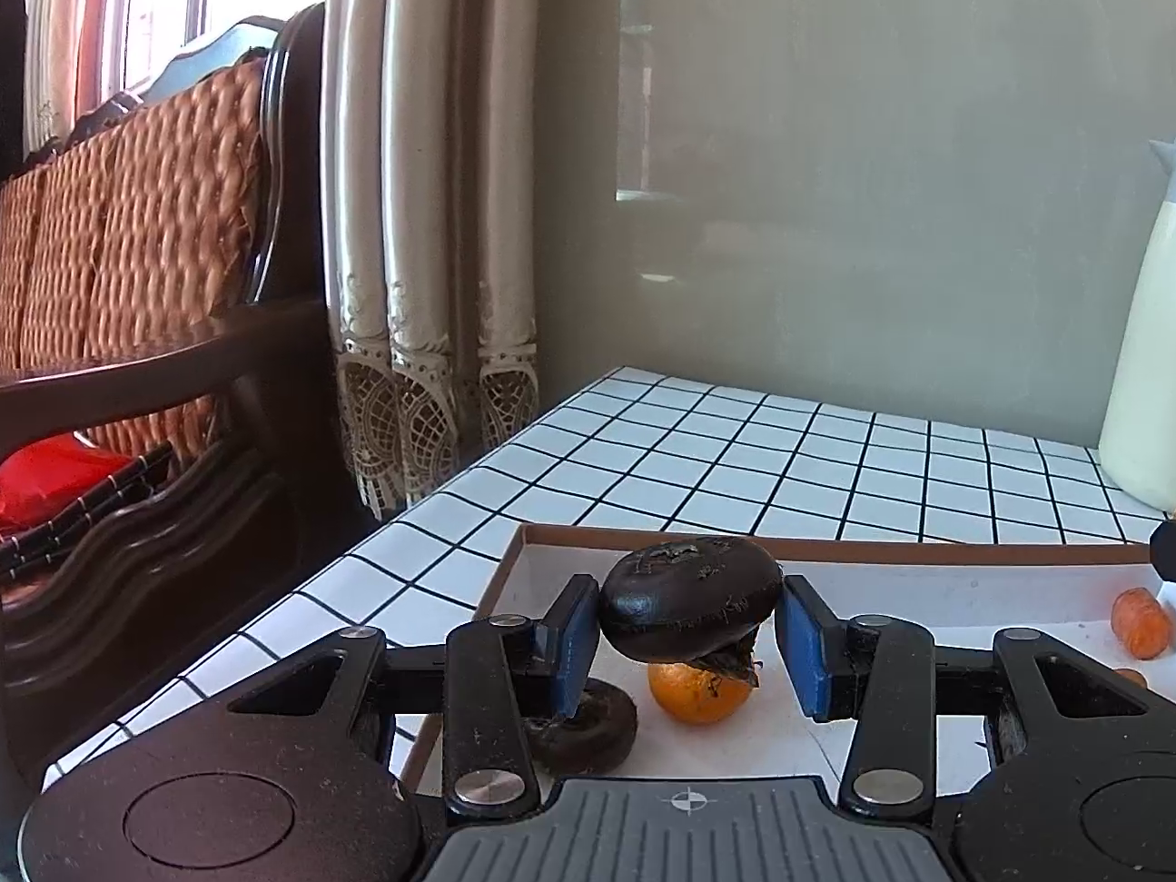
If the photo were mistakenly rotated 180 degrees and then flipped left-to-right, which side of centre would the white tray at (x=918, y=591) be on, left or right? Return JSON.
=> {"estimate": "right"}
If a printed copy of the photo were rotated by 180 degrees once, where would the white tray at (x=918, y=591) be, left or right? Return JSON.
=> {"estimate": "left"}
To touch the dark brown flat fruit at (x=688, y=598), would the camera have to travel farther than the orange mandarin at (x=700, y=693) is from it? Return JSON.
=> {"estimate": "no"}
